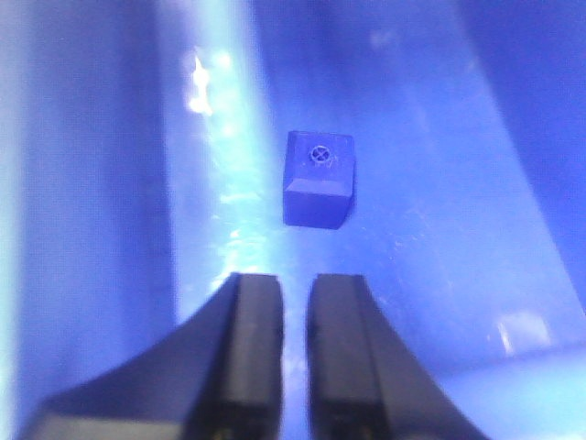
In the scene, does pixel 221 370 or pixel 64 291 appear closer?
pixel 221 370

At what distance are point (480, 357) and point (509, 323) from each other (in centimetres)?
3.3

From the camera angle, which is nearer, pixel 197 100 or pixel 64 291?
pixel 64 291

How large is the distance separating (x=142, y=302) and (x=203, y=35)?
26.6cm

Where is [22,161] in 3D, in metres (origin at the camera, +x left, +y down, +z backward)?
(0.116, -0.017, -0.206)

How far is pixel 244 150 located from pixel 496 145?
20.6 cm

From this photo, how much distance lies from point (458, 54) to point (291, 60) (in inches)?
5.98

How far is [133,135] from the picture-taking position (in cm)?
35.2

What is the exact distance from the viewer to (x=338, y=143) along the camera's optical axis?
30.6 centimetres

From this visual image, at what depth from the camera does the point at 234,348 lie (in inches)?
3.31

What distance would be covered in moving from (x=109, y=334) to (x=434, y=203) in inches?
9.69

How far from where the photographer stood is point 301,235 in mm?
344

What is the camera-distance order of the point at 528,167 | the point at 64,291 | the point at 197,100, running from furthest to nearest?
the point at 197,100 > the point at 528,167 > the point at 64,291

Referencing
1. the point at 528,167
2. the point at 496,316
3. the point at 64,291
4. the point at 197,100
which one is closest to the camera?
the point at 64,291

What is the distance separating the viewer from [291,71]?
1.374 feet

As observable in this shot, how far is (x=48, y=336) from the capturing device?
0.642ft

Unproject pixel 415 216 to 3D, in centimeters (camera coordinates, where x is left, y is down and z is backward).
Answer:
(-10.2, 1.2, -35.0)

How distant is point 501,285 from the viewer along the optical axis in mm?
326

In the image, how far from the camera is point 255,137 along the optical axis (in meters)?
0.386

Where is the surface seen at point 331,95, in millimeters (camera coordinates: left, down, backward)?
(-44, -93, -404)

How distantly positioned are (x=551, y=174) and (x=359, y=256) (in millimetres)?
152

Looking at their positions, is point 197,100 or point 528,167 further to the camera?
point 197,100

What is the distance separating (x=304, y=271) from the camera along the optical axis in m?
0.330
